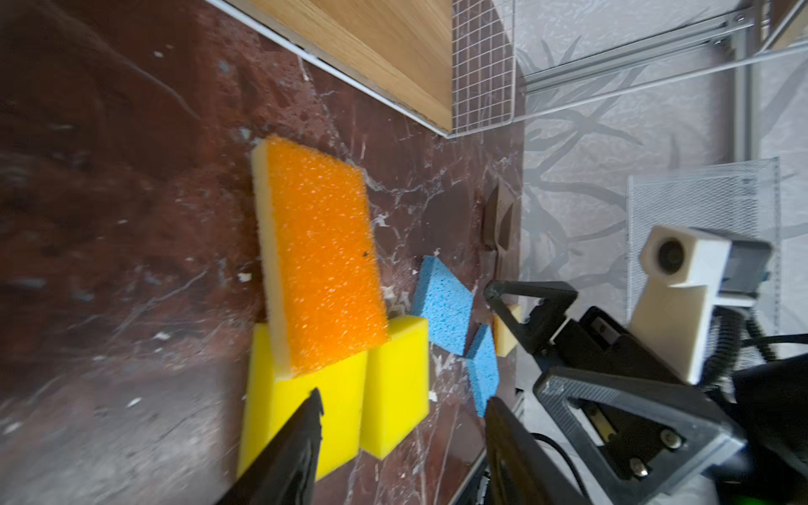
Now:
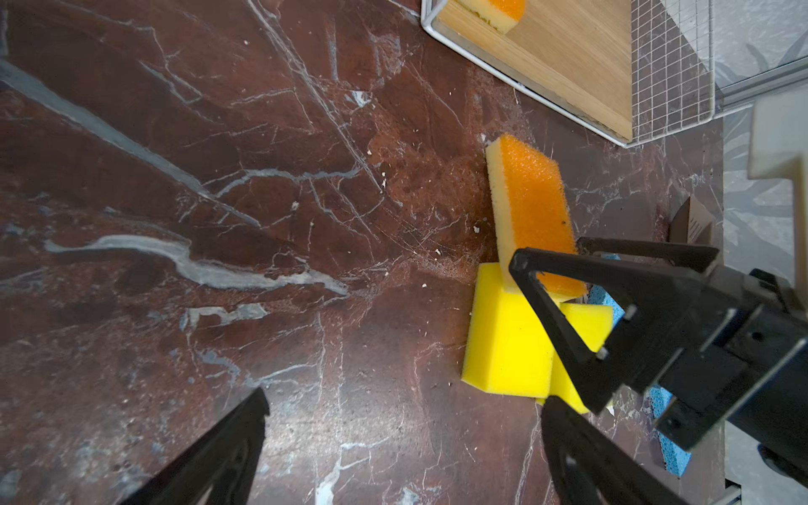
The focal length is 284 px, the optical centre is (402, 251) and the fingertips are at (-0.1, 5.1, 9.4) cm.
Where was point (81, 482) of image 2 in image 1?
out of view
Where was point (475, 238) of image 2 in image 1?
[243, 291]
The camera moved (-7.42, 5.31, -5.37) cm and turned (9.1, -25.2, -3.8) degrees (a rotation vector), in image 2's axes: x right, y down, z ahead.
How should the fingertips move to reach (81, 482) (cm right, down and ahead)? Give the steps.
Match in image 1: out of view, so can't triangulate
Estimated depth ≈ 11.6 cm
Right of the camera ≈ -13.2 cm
Down from the camera ≈ 8.8 cm
From the fingertips = (right, down, depth) - fingertips = (-13.2, 8.8, 11.6) - (-0.1, 5.1, 9.4) = (-13.1, 3.7, 2.2) cm
If I closed now, would that point be between the fingertips? no
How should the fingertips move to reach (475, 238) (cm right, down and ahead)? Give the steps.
Match in image 1: (243, 291)
Lens distortion: small
With the camera's turn undone = (243, 291) rotated by (-9.1, 25.2, 3.8) degrees = (376, 325)
Parallax in x = 376 - 475 = -99 px
Pixels from centre = 376 - 402 = -26 px
Depth = (focal length · move right - pixels from centre · move ahead) / parallax = (284 · (-7.42) - (-26) · (-5.37)) / (-99) = (-2107.28 - 139.62) / (-99) = -2246.9 / (-99) = 22.7 cm
Right of the camera = (x - centre x) · depth / focal length = (475 - 402) · 22.7 / 284 = 5.8 cm
Down from the camera = (y - centre y) · depth / focal length = (238 - 251) · 22.7 / 284 = -1.0 cm
From the fingertips = (right, down, depth) - fingertips = (5.8, -1.0, 22.7) - (-0.1, 5.1, 9.4) = (5.9, -6.1, 13.3) cm
If I closed now, would that point be between the fingertips? no
